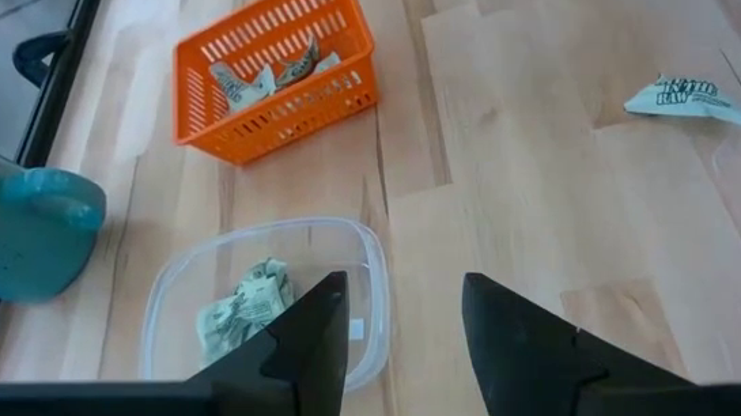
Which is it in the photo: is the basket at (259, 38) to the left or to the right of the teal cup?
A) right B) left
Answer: A) right
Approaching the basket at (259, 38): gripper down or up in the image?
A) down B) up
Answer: B) up
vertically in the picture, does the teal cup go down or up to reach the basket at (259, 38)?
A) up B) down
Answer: A) up
